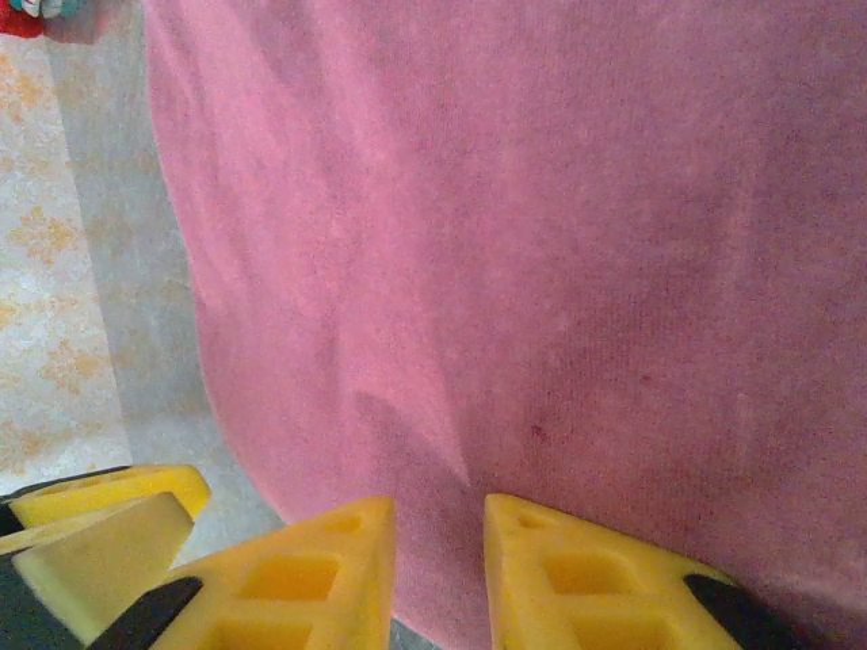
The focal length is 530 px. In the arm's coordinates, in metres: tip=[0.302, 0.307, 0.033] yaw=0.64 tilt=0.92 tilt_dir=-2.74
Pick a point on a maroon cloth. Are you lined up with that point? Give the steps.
Maroon cloth: pixel (534, 249)
Spot straight below the gripper: (475, 503)
Gap right in the picture ≈ 0.007 m
Gap up in the picture ≈ 0.047 m
Picture right, in the arm's axes = (cos(yaw), sin(yaw)) = (cos(0.64), sin(0.64)) = (0.802, 0.597)
Picture up, in the arm's axes = (-sin(yaw), cos(yaw)) = (-0.597, 0.802)
Move = gap right × picture right + gap up × picture up = 0.007 × (0.802, 0.597) + 0.047 × (-0.597, 0.802) = (-0.022, 0.042) m
New position = tip + move = (0.302, 0.307) + (-0.022, 0.042) = (0.280, 0.349) m
Distance to move = √((-0.022)² + 0.042²) = 0.047 m
Lined up (within 0.02 m)? 0.047 ≥ 0.02, so no
